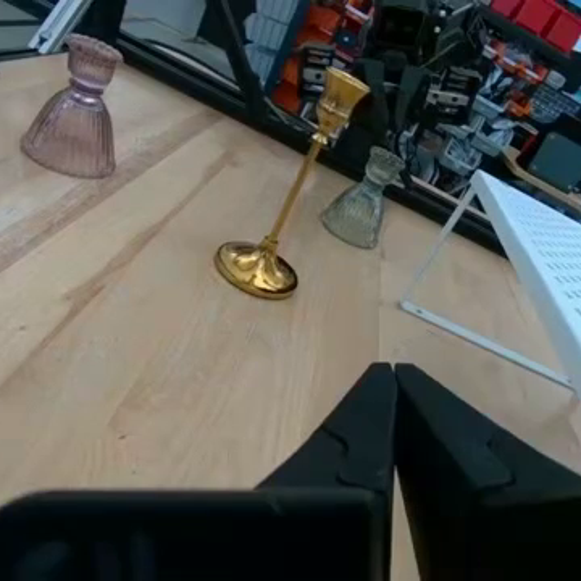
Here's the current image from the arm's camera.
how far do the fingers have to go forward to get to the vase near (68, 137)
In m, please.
0.320 m
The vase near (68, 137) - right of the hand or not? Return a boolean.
False
